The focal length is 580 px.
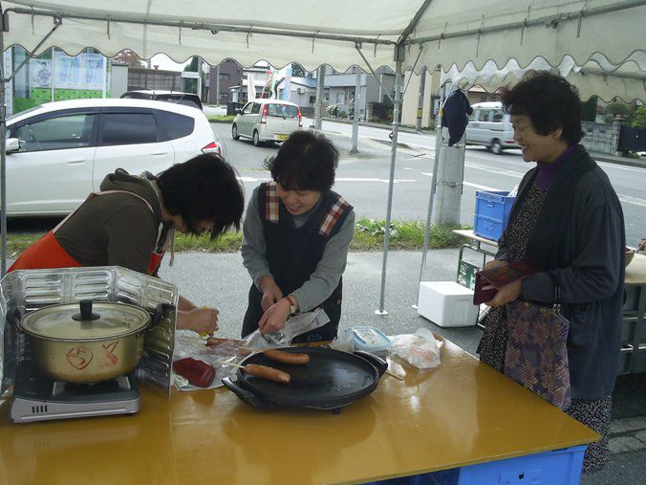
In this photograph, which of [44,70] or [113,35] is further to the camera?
[44,70]

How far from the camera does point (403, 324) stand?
5.05 metres

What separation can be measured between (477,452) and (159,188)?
1276mm

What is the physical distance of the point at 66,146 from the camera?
6734 millimetres

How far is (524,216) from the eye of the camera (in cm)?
219

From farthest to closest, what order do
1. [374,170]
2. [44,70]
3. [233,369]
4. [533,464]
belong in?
[374,170] > [44,70] > [233,369] > [533,464]

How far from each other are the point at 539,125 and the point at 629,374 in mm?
2874

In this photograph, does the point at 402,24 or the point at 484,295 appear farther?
the point at 402,24

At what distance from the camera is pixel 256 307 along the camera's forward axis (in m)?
2.55

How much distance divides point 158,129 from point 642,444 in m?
6.03

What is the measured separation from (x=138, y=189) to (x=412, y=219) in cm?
784

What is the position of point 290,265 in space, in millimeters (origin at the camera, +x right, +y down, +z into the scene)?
(-136, 94, 2379)

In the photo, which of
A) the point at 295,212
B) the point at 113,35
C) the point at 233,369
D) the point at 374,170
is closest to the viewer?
the point at 233,369

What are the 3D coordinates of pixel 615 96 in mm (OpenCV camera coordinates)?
(1905, -951, 3758)

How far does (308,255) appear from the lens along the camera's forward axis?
235 cm

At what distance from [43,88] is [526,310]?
12.3 metres

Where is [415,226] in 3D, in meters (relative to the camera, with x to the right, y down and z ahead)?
(1.36, -0.24, 8.51)

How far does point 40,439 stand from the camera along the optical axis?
1400mm

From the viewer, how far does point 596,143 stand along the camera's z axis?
72.9ft

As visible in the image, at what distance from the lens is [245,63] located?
13.0 feet

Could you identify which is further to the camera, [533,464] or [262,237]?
[262,237]

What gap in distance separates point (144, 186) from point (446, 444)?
3.97 feet

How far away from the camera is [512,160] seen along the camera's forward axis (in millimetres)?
19688
